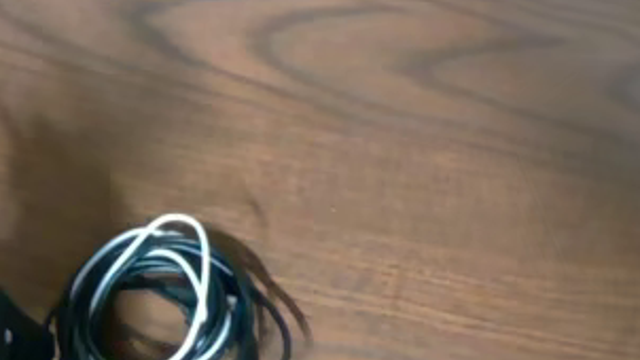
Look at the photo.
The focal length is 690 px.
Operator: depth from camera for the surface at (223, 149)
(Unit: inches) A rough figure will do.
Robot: Roughly 18 in.
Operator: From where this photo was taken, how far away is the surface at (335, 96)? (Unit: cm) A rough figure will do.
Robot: Roughly 46 cm.
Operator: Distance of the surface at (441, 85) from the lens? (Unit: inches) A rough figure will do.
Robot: Roughly 18 in.
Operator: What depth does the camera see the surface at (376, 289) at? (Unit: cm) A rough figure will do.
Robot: Roughly 42 cm.
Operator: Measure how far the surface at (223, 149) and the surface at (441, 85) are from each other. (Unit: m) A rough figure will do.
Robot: Roughly 0.15 m.
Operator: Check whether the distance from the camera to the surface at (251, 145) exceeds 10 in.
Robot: Yes.
